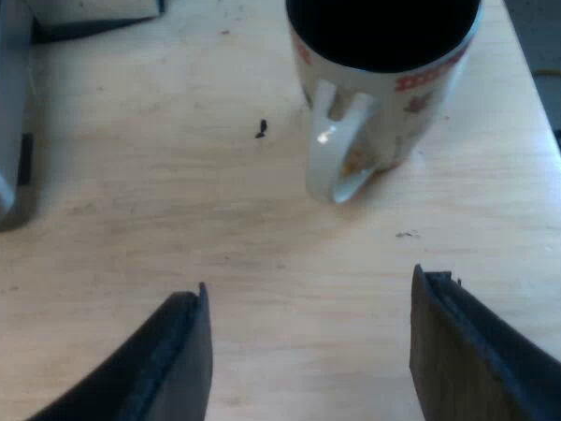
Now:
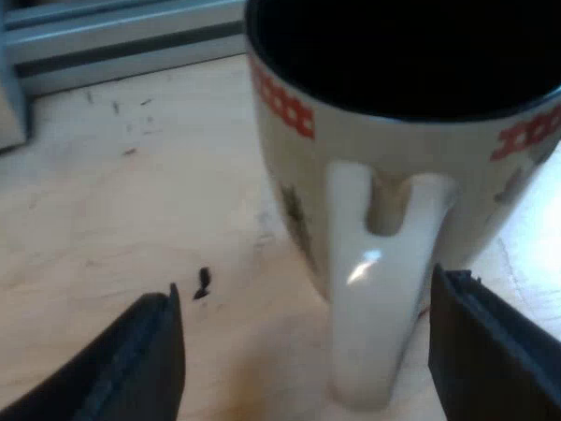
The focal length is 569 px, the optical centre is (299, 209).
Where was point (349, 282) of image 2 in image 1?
[318, 139]
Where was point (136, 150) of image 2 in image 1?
[229, 31]
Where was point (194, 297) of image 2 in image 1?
[256, 137]
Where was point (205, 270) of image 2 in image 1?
[264, 121]
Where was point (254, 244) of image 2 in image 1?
[295, 108]
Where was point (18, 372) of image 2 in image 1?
[156, 162]
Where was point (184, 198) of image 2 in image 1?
[256, 71]
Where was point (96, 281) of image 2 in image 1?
[200, 117]
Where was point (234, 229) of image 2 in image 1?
[284, 96]
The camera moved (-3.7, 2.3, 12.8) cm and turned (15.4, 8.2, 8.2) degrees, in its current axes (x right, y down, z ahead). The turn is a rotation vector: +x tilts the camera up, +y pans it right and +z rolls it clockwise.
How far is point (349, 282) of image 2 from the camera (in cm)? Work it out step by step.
Same point in image 1: (318, 139)
Lens distortion: small
Corrected for the turn = (318, 139) rotated by (-15.4, -8.2, -8.2) degrees = (237, 297)
Disparity in x = 237 - 349 = -112 px
Pixels from centre = 237 - 299 = -62 px
Depth = (focal length * move right - pixels from centre * move ahead) / disparity = (569 * (-3.7) - (-62) * 12.8) / (-112) = (-2105.3 - (-793.6)) / (-112) = -1311.7 / (-112) = 11.7 cm
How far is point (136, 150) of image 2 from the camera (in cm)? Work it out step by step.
Same point in image 1: (229, 31)
Lens distortion: small
Corrected for the turn = (229, 31) rotated by (-15.4, -8.2, -8.2) degrees = (135, 204)
Disparity in y = 204 - 150 = 54 px
Pixels from centre = 204 - 209 = -5 px
Depth = (focal length * move down - pixels from centre * move ahead) / disparity = (569 * 2.3 - (-5) * 12.8) / 54 = (1308.7 - (-64)) / 54 = 1372.7 / 54 = 25.4 cm
